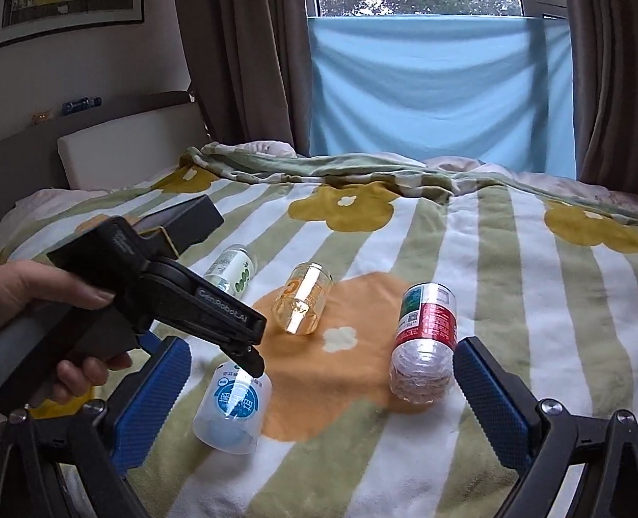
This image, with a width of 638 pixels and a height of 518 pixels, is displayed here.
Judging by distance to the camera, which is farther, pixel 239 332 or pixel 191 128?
pixel 191 128

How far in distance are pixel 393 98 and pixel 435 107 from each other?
0.169m

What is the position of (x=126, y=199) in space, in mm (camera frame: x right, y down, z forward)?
(-549, -166, 763)

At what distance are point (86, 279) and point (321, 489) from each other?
0.737ft

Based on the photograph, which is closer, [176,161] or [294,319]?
[294,319]

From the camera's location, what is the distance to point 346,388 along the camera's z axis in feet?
0.982

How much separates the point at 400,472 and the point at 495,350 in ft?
0.601

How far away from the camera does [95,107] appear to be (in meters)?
0.851

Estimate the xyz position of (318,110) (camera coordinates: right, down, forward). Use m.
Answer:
(-0.001, -0.631, 1.234)

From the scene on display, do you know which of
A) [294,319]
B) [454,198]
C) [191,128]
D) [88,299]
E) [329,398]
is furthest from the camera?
[191,128]

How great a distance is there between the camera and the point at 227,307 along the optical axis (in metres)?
0.168

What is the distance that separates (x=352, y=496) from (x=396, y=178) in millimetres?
662

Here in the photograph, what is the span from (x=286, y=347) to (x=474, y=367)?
0.963 feet

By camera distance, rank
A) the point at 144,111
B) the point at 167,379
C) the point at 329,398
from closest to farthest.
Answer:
the point at 167,379 → the point at 329,398 → the point at 144,111

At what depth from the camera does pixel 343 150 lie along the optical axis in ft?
4.197

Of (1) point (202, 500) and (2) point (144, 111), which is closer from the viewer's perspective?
(1) point (202, 500)

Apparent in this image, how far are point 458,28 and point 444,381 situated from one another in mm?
1187

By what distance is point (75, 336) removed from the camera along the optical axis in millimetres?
131

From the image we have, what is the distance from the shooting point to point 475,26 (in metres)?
0.802

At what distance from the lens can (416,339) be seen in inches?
10.75

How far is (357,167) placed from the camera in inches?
31.20

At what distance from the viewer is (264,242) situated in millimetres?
601

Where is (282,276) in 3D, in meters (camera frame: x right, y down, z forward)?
(-0.059, 0.029, 0.505)
